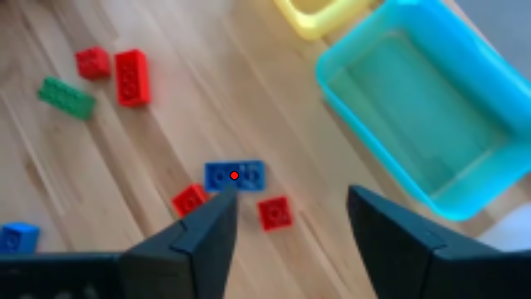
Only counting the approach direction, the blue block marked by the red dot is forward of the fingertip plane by 0.179 m.
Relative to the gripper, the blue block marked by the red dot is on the left.
